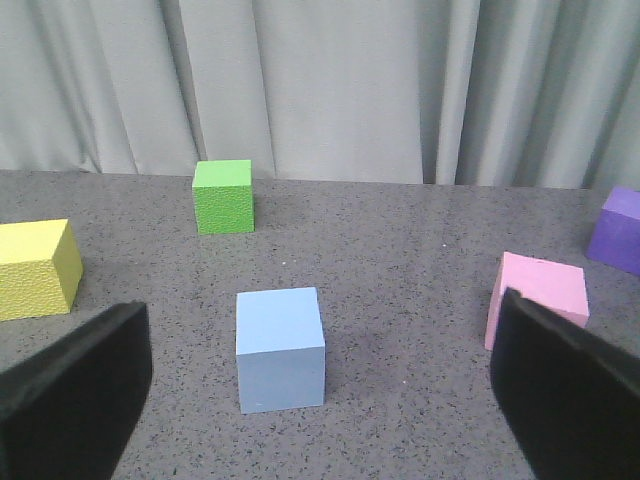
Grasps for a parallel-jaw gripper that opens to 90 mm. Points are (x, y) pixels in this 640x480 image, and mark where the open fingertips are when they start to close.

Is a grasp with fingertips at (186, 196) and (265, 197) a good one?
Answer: Yes

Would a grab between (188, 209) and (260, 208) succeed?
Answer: Yes

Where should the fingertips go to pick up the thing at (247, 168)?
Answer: [[188, 198], [262, 195]]

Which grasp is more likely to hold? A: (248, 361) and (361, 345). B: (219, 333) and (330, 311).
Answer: B

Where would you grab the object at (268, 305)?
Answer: [[224, 353], [334, 343]]

